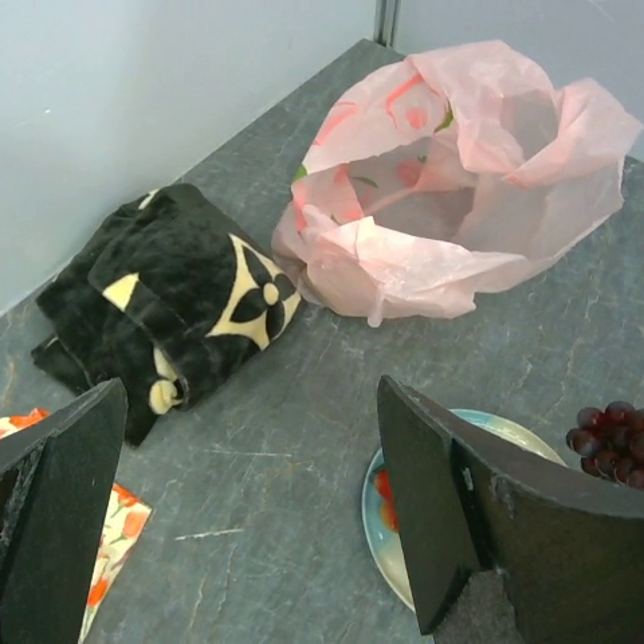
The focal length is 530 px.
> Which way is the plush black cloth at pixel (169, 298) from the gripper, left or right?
left
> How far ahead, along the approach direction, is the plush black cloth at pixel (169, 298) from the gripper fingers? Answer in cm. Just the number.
30.6
